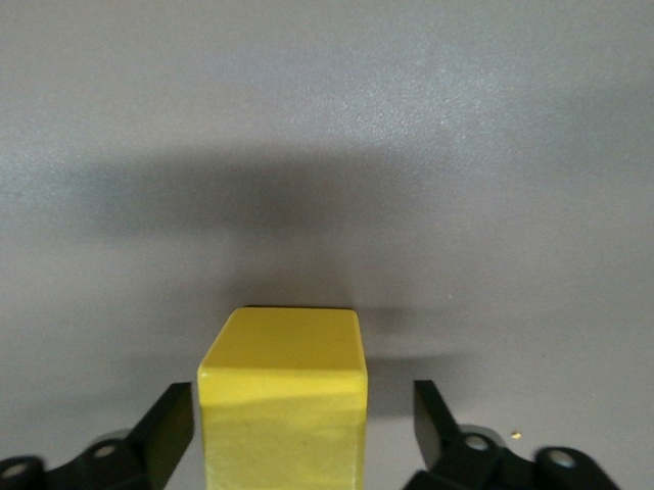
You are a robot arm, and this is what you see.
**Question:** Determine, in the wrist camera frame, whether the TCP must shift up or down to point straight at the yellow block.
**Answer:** That's a move up.

